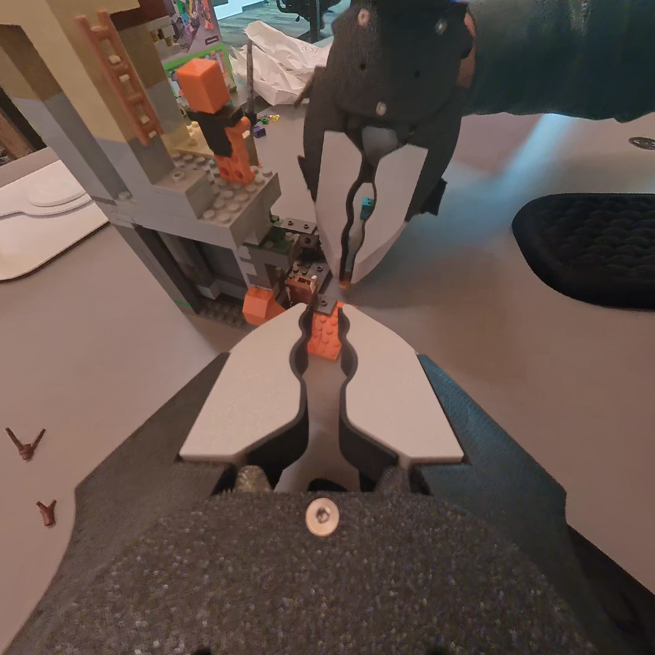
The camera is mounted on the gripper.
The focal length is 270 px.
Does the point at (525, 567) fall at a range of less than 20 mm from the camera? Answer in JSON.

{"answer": false}

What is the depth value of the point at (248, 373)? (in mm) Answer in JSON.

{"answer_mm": 85}

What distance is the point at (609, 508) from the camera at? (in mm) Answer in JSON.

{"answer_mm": 139}

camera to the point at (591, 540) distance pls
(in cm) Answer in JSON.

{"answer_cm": 13.2}

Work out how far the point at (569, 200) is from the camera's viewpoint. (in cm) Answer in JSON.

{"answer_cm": 25.2}

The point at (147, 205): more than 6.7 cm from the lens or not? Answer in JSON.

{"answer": true}

